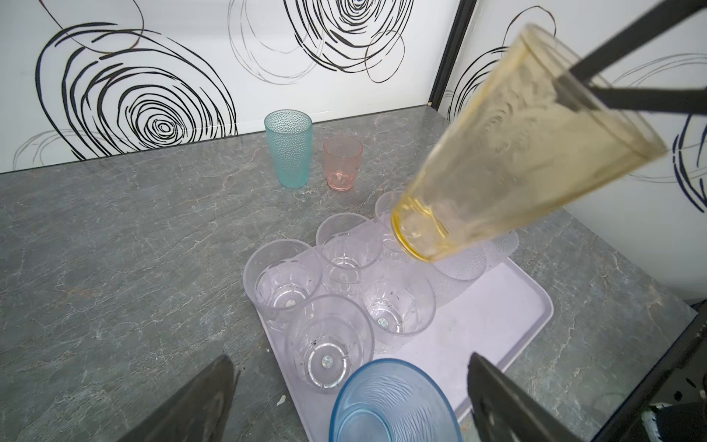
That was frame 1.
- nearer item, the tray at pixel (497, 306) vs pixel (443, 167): pixel (443, 167)
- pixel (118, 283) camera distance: 338 mm
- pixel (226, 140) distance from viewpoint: 564 mm
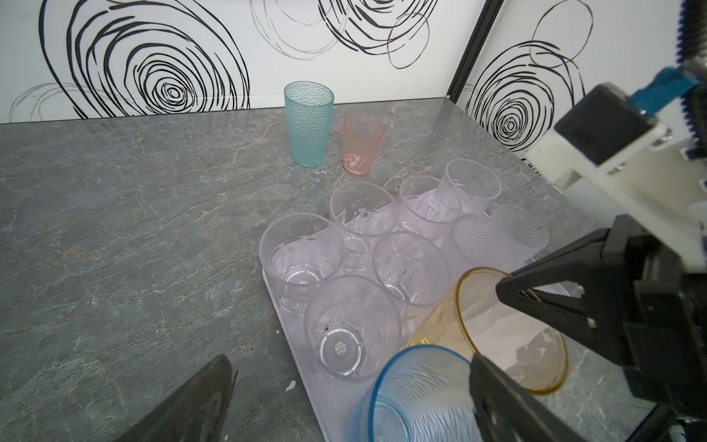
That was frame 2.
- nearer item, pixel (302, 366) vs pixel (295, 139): pixel (302, 366)
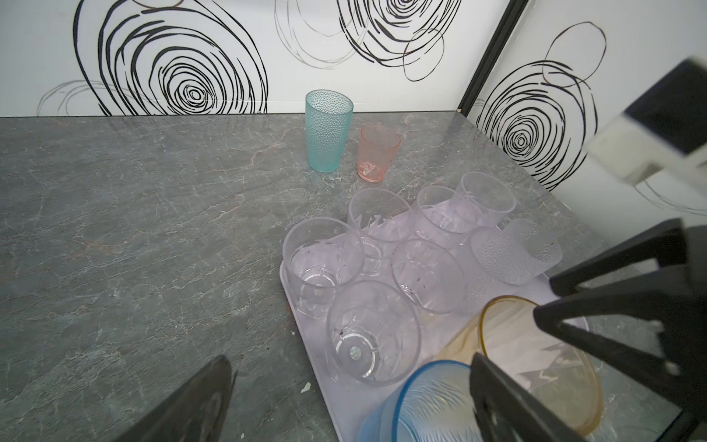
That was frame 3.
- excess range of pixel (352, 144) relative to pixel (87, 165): 172 mm
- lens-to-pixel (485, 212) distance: 348 mm
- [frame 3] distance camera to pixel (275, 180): 437 mm
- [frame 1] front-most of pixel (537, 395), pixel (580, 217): pixel (537, 395)
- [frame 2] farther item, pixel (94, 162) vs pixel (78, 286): pixel (94, 162)
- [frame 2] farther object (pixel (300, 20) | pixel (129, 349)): pixel (300, 20)
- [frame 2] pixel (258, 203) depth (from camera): 393 mm
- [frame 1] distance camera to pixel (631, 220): 481 mm
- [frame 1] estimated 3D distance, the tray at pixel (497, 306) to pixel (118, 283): 540 mm
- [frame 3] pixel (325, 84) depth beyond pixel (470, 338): 428 mm
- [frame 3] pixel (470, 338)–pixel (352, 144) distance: 449 mm
